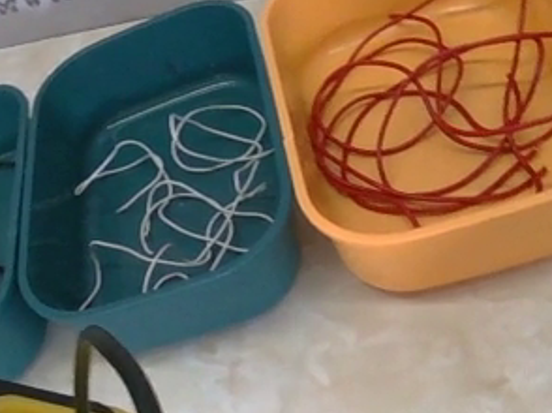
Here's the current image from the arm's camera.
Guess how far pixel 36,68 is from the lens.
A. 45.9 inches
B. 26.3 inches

B

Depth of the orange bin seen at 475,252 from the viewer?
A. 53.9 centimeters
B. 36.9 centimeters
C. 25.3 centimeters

B

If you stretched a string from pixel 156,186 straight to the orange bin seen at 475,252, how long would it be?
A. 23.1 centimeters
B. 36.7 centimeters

A

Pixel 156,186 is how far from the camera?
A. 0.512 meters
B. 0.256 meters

A

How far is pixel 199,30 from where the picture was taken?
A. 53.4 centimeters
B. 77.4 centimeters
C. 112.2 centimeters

A

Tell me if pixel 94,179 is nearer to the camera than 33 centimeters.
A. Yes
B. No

B

